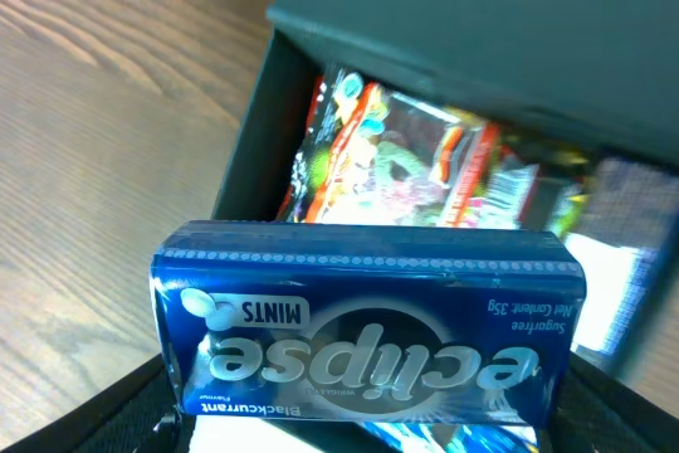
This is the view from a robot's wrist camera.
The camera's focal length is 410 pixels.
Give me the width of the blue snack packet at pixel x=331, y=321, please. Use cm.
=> 3.9 centimeters
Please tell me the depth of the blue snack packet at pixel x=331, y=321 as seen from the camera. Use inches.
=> 2.9 inches
